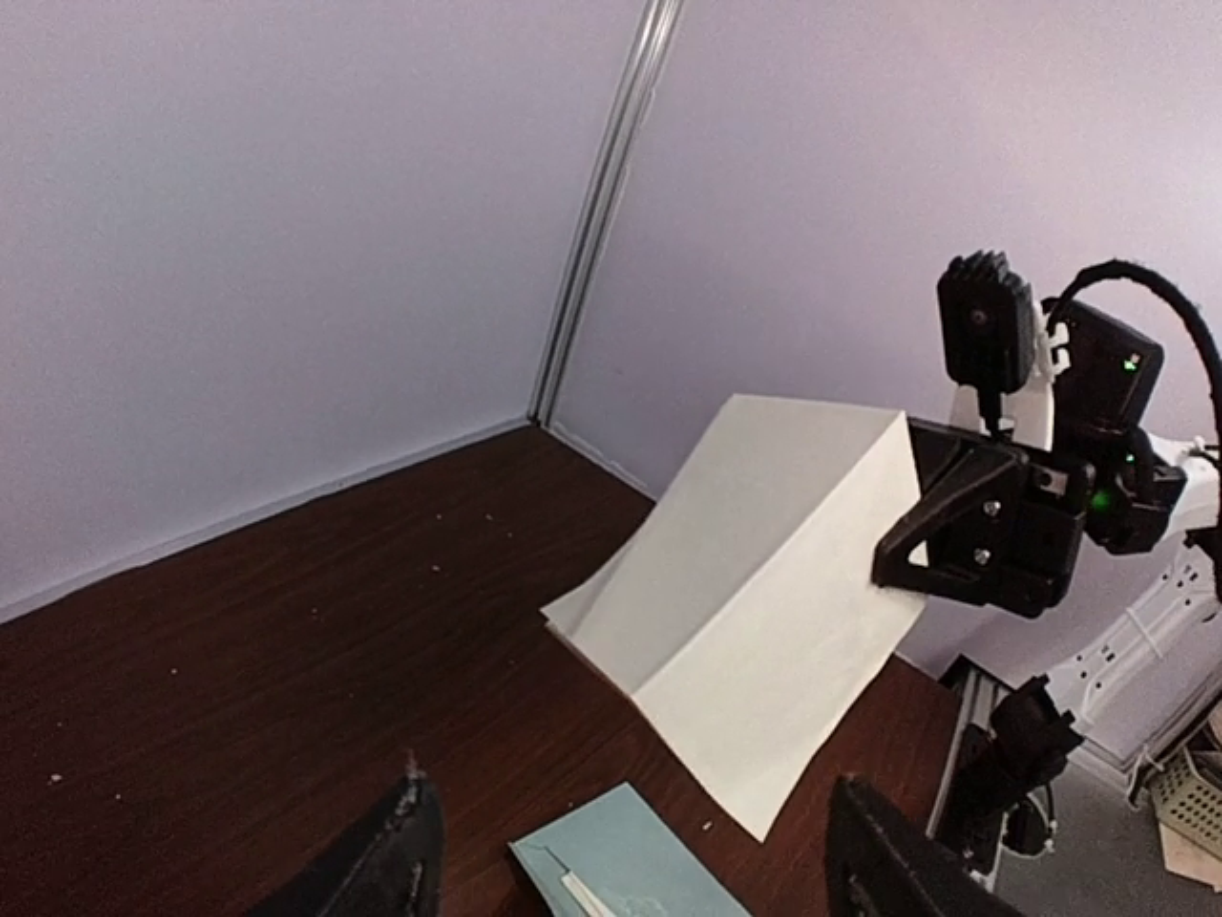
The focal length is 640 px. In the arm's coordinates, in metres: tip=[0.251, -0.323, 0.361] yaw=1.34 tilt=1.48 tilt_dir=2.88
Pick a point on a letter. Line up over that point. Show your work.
Letter: pixel (762, 593)
Spot straight below the gripper: below the image
Gap right in the image: about 0.043 m
Gap up in the image: about 0.087 m
Image right, in the arm's axes = (cos(yaw), sin(yaw)) = (cos(1.34), sin(1.34)) = (0.229, 0.973)
Image up, in the arm's axes = (-sin(yaw), cos(yaw)) = (-0.973, 0.229)
Move = gap right * image right + gap up * image up = 0.043 * (0.229, 0.973) + 0.087 * (-0.973, 0.229) = (-0.075, 0.062) m
Target = tip + move = (0.251, -0.323) + (-0.075, 0.062) = (0.176, -0.261) m
Distance to move = sqrt((-0.075)^2 + 0.062^2) = 0.097 m
Lined up before the move (within 0.02 m)? 0.097 >= 0.02, so no
